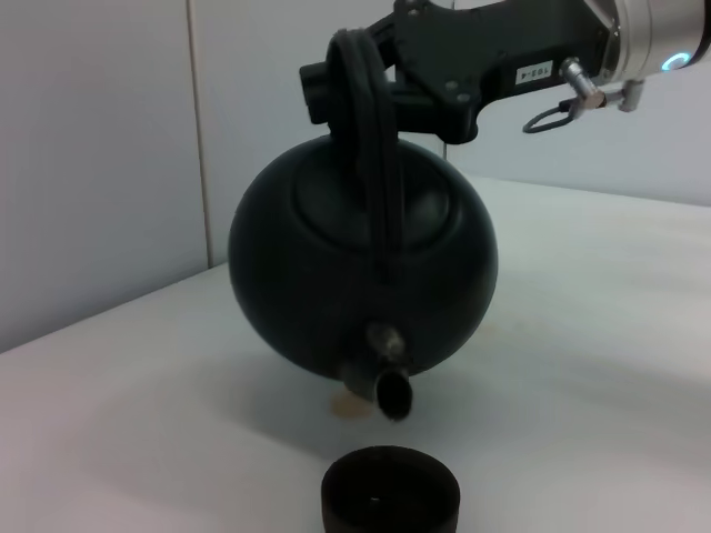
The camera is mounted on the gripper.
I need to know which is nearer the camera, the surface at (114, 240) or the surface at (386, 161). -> The surface at (386, 161)
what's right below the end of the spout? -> a dark cup
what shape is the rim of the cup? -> round
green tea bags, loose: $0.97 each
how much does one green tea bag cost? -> $0.97
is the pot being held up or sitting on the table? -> held up in the air
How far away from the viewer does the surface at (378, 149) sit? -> 9.6 inches
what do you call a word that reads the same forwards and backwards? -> it's called a palindrome.
